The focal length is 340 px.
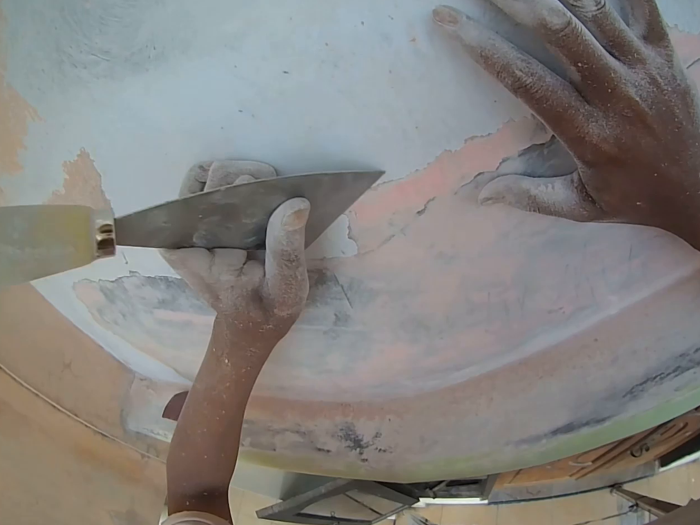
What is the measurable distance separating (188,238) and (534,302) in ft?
0.733

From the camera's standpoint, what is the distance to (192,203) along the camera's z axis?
0.365ft

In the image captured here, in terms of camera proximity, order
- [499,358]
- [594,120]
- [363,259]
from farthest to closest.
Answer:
[499,358], [363,259], [594,120]

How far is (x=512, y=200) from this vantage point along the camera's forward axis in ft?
0.474

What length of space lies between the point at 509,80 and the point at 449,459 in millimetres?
315

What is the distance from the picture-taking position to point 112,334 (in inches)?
16.83

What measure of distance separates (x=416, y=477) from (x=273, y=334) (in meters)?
0.240

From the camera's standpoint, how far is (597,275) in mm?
192

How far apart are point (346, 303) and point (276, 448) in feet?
0.880

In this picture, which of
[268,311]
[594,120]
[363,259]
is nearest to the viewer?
[594,120]

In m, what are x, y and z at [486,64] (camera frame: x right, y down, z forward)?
(0.050, -0.072, 0.103)

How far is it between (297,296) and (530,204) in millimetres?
123

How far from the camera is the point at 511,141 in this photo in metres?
0.140

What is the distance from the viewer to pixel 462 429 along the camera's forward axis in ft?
0.948

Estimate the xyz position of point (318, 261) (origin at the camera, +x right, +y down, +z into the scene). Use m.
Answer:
(-0.020, -0.001, 0.222)

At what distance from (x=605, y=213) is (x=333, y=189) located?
130 mm

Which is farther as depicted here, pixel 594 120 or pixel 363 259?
pixel 363 259

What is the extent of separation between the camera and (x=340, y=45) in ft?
0.398

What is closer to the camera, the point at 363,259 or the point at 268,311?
the point at 268,311

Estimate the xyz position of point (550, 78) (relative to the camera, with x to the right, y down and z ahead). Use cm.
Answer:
(7.3, -6.8, 9.6)

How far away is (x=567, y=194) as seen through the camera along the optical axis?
0.133 m

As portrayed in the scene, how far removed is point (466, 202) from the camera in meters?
0.170
